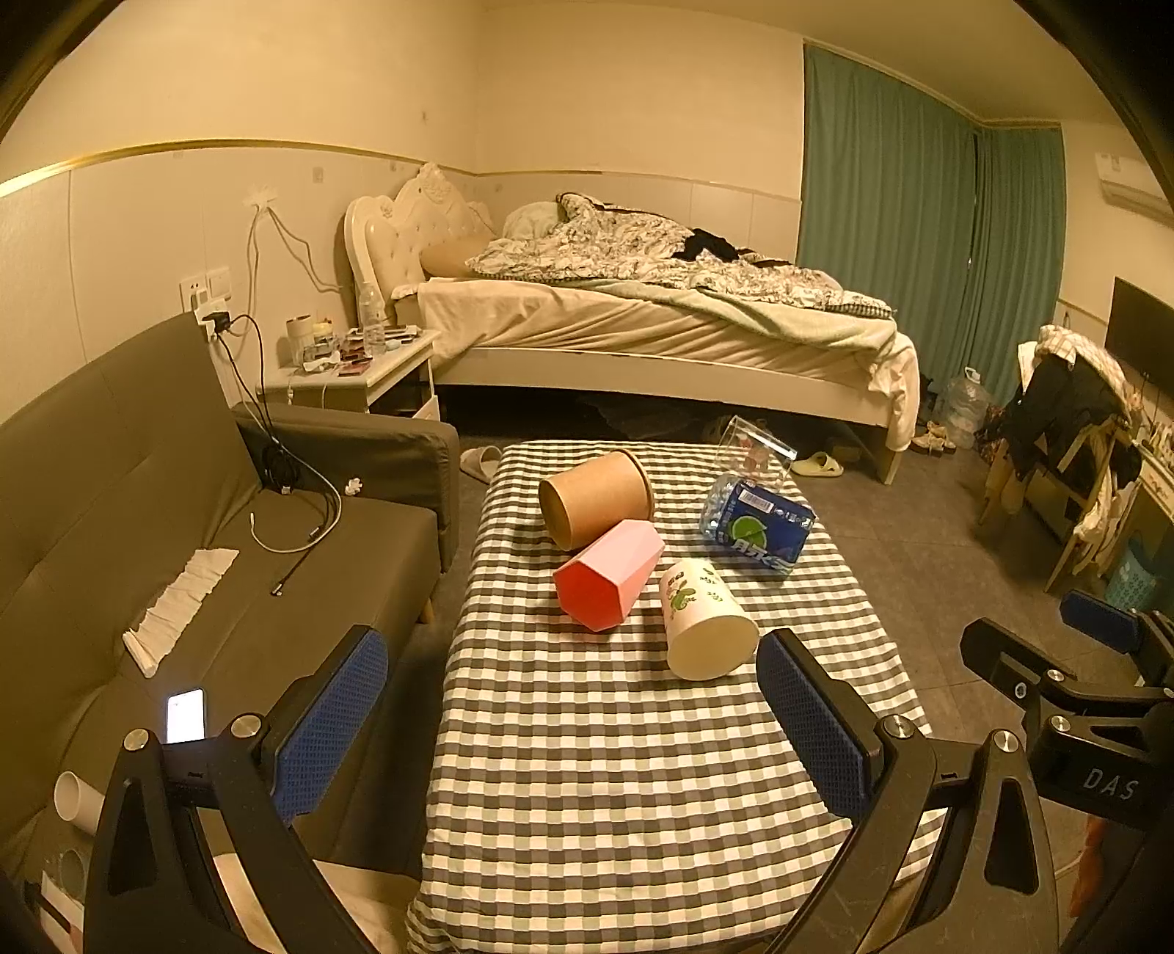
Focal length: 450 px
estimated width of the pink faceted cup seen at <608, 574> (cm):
5.8
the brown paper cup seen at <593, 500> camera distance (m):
0.411
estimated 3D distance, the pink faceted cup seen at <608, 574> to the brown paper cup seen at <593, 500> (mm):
93
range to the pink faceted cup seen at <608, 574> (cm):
33.8
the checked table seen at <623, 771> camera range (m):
0.264
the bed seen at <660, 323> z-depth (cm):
137.0
